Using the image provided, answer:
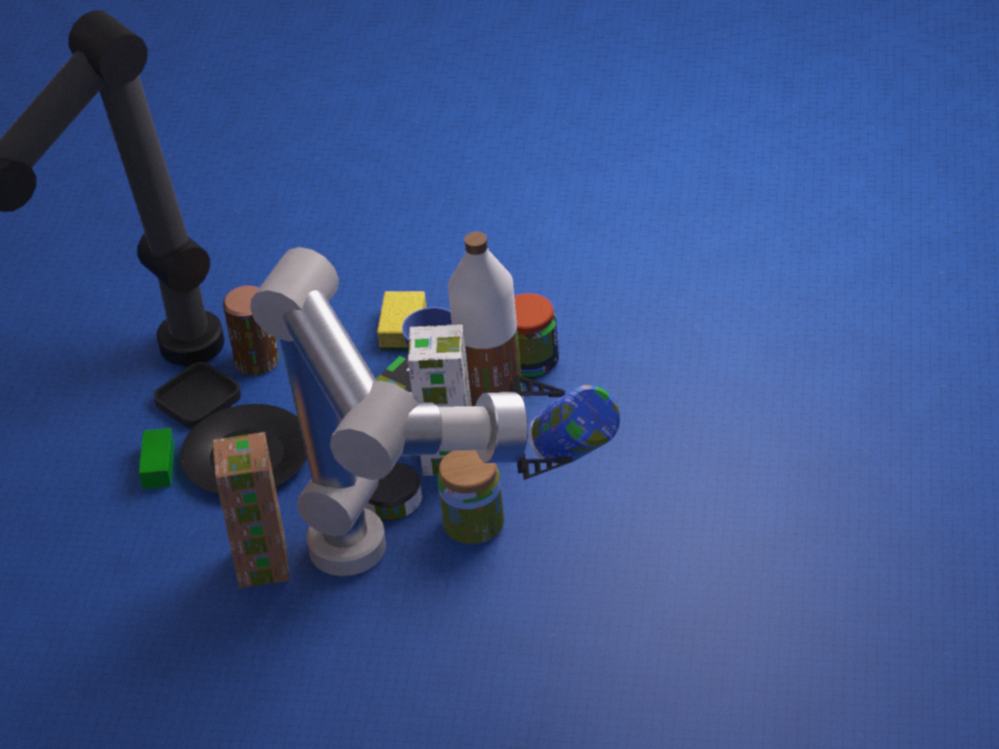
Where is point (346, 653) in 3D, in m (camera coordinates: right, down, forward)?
(-0.195, 0.357, 3.014)

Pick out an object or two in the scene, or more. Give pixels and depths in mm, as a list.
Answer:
- sponge (395, 318): 3437 mm
- jar (470, 497): 3077 mm

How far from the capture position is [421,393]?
10.302 ft

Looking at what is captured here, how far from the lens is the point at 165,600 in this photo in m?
3.107

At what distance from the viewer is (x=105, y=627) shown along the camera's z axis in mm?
3078

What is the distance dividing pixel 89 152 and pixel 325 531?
1.068 m

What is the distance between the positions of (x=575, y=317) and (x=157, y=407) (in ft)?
2.037

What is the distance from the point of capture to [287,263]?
2.842 meters

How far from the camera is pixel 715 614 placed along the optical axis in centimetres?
301.8

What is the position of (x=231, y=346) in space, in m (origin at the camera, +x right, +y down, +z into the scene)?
(-0.386, -0.040, 3.405)

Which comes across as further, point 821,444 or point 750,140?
point 750,140

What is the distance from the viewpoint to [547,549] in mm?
3124

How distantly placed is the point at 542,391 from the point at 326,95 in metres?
1.266

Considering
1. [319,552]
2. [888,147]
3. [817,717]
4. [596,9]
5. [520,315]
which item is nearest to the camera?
[817,717]

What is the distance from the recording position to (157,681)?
3.003 meters

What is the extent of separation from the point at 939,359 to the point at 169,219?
1103 millimetres

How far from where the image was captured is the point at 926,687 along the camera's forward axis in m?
2.905

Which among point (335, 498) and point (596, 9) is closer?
point (335, 498)
